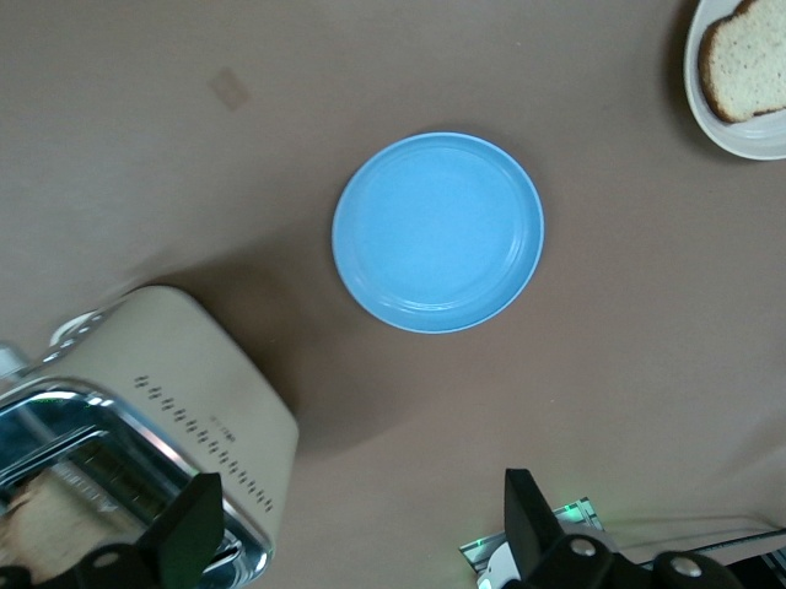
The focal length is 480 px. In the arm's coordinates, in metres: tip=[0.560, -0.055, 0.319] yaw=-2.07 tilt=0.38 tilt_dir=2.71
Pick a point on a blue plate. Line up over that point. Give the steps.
Blue plate: pixel (437, 221)
Where the gripper would land: (375, 212)
Offset right in the image ≈ 0.060 m
Offset up in the image ≈ -0.012 m
Image right, in the arm's axes = (cos(yaw), sin(yaw)) = (cos(-2.07), sin(-2.07)) = (-0.479, -0.878)
Image up, in the arm's axes = (-sin(yaw), cos(yaw)) = (0.878, -0.479)
Move = offset right · image right + offset up · image up = 0.060 · (-0.479, -0.878) + (-0.012) · (0.878, -0.479) = (-0.039, -0.047) m
Target = tip + move = (0.560, -0.055) + (-0.039, -0.047) = (0.521, -0.102) m
Distance to move = √((-0.039)² + (-0.047)²) = 0.061 m
Already lined up (within 0.02 m)? 0.061 ≥ 0.02, so no
